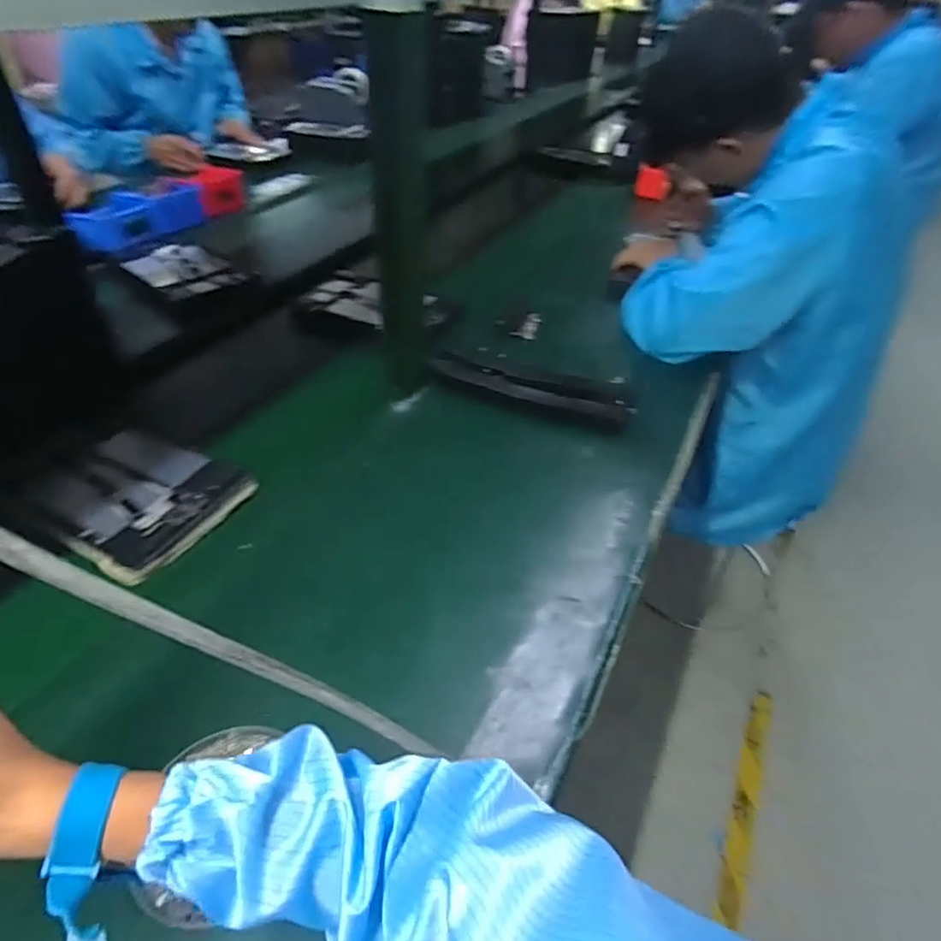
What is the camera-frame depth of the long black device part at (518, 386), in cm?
75.7
